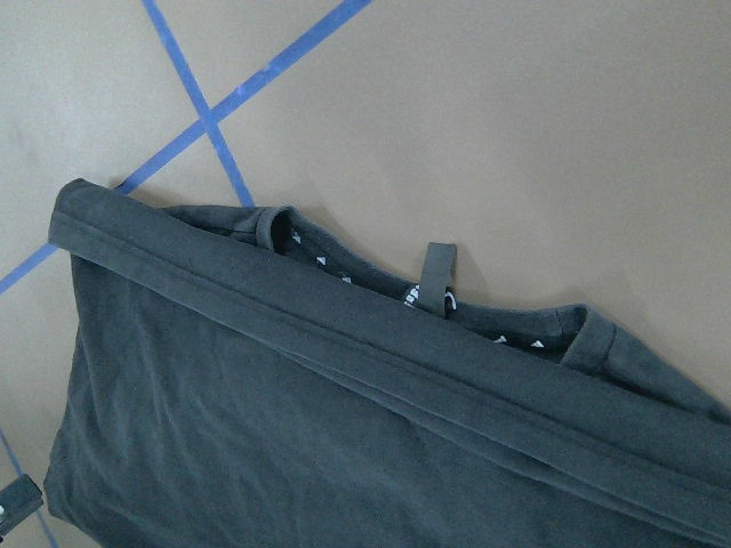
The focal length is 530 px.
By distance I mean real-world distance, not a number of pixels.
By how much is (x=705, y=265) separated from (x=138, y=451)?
41.4cm

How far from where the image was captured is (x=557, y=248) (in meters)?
0.27

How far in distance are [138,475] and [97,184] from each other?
236 mm

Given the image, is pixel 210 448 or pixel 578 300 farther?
pixel 210 448

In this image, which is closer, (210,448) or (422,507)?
(422,507)

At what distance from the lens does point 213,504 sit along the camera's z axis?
399 millimetres

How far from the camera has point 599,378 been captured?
262 millimetres

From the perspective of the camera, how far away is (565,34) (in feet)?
0.81

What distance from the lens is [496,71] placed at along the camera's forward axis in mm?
262

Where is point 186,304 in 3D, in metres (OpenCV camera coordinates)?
(-0.117, 0.021, 0.344)

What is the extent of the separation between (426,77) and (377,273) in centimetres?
11.0

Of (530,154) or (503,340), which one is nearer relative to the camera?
(530,154)

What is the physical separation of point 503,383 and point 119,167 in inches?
11.89

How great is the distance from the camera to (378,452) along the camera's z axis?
32.3cm

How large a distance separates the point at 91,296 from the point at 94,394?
0.08 metres

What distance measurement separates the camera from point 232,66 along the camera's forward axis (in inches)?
12.78

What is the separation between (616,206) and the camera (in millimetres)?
250

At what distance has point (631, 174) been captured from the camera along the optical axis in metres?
0.24

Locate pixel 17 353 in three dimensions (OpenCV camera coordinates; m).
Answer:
(-0.318, 0.074, 0.480)

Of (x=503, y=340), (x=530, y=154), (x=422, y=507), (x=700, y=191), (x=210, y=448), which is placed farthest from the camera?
(x=210, y=448)

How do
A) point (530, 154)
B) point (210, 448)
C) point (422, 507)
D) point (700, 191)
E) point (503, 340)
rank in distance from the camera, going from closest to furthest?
point (700, 191) < point (530, 154) < point (503, 340) < point (422, 507) < point (210, 448)

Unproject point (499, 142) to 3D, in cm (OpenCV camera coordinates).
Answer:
(6.7, -6.6, 26.7)

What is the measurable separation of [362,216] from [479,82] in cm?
9.5
